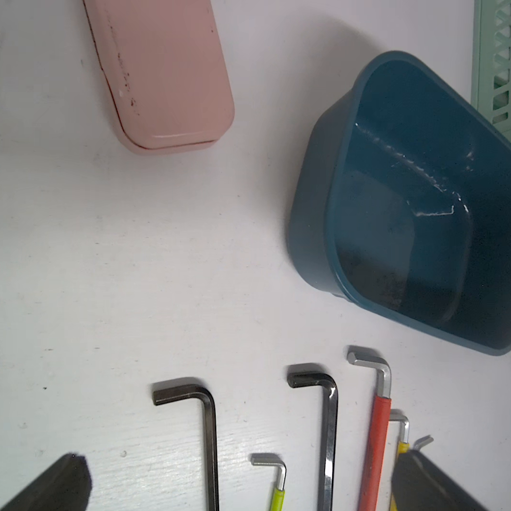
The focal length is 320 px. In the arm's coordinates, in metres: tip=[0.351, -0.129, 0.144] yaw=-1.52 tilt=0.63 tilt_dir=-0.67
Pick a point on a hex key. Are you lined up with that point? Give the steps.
Hex key: at (189, 391)
Where the gripper would land if it went straight down: (156, 364)
Offset right in the picture ≈ 0.021 m
Offset up in the picture ≈ -0.018 m
Picture right, in the arm's axes = (cos(yaw), sin(yaw)) = (cos(-1.52), sin(-1.52)) = (0.051, -0.999)
Picture up, in the arm's axes = (-sin(yaw), cos(yaw)) = (0.999, 0.051)
Move = offset right × picture right + offset up × picture up = 0.021 × (0.051, -0.999) + (-0.018) × (0.999, 0.051) = (-0.017, -0.022) m
Goal = tip + move = (0.351, -0.129) + (-0.017, -0.022) = (0.334, -0.151) m
Length of the move = √((-0.017)² + (-0.022)²) = 0.028 m
Lined up (within 0.02 m)? 0.028 ≥ 0.02, so no
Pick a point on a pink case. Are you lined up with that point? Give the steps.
Pink case: at (157, 41)
Where the gripper would land if it went straight down: (156, 364)
Offset right in the picture ≈ -0.003 m
Offset up in the picture ≈ 0.178 m
Picture right, in the arm's axes = (cos(yaw), sin(yaw)) = (cos(-1.52), sin(-1.52)) = (0.051, -0.999)
Picture up, in the arm's axes = (-sin(yaw), cos(yaw)) = (0.999, 0.051)
Move = offset right × picture right + offset up × picture up = -0.003 × (0.051, -0.999) + 0.178 × (0.999, 0.051) = (0.178, 0.012) m
Goal = tip + move = (0.351, -0.129) + (0.178, 0.012) = (0.529, -0.117) m
Length of the move = √(0.178² + 0.012²) = 0.178 m
Lined up (within 0.02 m)? 0.178 ≥ 0.02, so no
